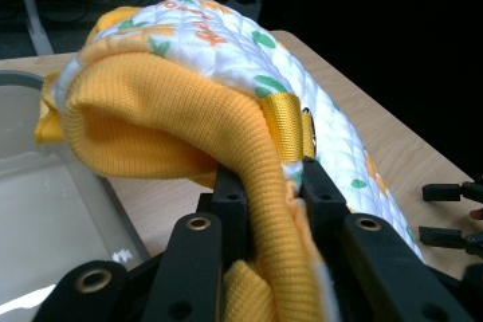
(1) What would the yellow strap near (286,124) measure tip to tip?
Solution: It's 0.021 meters long.
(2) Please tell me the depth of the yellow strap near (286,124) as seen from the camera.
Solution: The yellow strap near (286,124) sits about 0.086 meters away.
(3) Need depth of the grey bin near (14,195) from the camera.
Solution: I'd estimate 0.247 meters.
